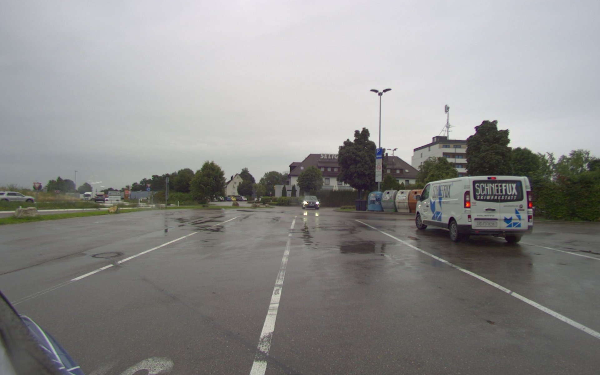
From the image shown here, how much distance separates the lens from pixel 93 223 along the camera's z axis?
46.7ft

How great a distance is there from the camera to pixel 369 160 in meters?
28.5

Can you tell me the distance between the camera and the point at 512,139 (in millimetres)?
23347

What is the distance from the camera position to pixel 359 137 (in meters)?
30.5

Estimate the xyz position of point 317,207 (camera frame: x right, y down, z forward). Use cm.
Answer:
(179, 209, 3283)

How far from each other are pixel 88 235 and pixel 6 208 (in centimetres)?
3561

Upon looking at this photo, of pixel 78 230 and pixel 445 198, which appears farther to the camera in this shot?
pixel 78 230

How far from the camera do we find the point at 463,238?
9143 millimetres

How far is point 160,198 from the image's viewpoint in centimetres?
6423

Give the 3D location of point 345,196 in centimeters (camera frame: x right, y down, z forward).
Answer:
(770, 148, 5330)

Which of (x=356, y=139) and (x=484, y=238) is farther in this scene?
(x=356, y=139)

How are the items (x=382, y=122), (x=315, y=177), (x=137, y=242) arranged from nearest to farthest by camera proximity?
(x=137, y=242), (x=382, y=122), (x=315, y=177)

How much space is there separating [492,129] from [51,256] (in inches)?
1061

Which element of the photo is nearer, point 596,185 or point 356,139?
point 596,185

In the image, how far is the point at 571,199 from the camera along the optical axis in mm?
17807

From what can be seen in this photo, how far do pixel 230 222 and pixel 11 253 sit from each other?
31.6 ft

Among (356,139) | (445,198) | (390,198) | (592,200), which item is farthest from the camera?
(356,139)

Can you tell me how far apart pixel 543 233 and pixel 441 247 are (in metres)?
3.17

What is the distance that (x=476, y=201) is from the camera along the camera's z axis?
8630mm

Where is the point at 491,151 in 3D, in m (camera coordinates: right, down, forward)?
(13.88, -2.53, 22.78)

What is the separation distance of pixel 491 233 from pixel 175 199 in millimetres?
62462

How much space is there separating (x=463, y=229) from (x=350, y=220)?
8.04 metres

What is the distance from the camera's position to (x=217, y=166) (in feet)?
128
